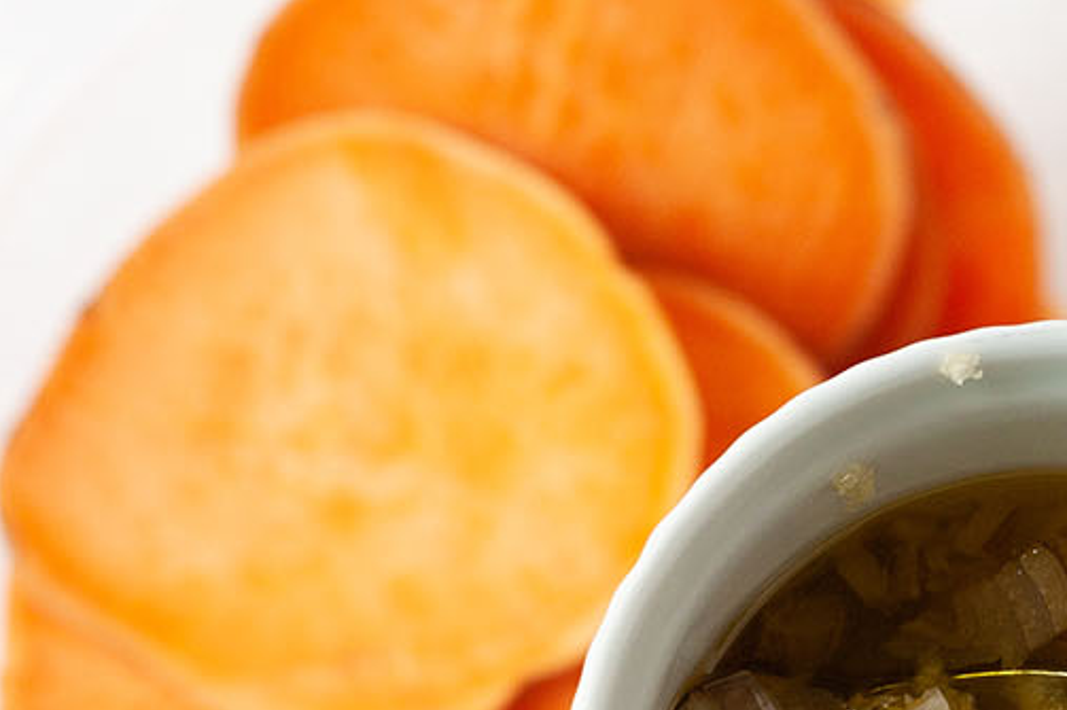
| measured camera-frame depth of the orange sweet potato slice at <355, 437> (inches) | 16.0 |
